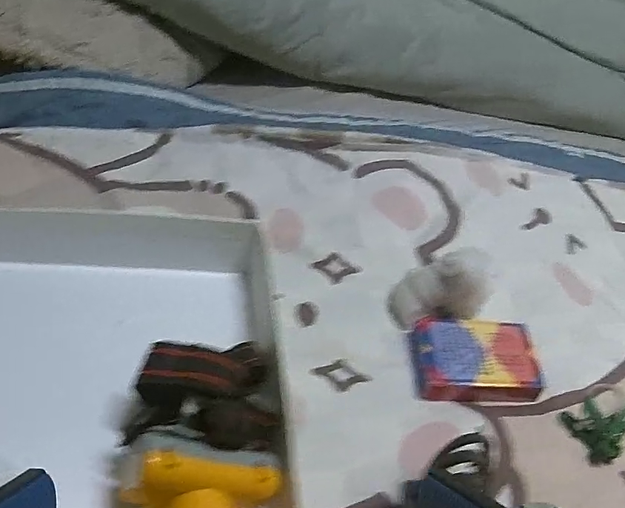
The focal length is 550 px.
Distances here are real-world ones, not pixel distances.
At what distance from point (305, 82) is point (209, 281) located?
0.393m

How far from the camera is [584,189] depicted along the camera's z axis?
553 millimetres

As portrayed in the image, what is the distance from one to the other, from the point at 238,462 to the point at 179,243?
19.3cm

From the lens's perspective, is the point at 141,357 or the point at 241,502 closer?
the point at 241,502

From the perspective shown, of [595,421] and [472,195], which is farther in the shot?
[472,195]

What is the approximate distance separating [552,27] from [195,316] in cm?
66.2

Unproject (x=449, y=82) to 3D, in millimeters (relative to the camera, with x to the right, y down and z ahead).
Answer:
(180, -225, 683)

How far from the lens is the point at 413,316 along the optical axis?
1.335ft

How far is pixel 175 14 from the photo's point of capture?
598 mm

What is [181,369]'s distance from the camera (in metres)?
0.280

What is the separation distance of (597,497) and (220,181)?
395 millimetres

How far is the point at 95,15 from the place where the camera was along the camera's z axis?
1.796 feet

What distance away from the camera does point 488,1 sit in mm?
701

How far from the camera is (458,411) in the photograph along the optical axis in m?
0.354

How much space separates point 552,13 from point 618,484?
0.660m

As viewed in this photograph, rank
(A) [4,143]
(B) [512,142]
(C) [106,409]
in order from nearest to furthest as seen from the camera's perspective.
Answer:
1. (C) [106,409]
2. (A) [4,143]
3. (B) [512,142]

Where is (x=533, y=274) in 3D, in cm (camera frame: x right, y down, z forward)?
(19.6, 1.2, 46.4)

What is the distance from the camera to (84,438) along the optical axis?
0.293m

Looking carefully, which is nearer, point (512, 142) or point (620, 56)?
point (512, 142)

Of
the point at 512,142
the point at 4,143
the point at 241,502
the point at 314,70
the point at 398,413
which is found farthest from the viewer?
the point at 314,70

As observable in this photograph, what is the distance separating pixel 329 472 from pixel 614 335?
0.951 ft

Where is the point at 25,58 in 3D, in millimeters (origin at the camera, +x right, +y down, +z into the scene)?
(-294, -222, 511)

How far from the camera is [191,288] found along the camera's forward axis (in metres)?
0.405
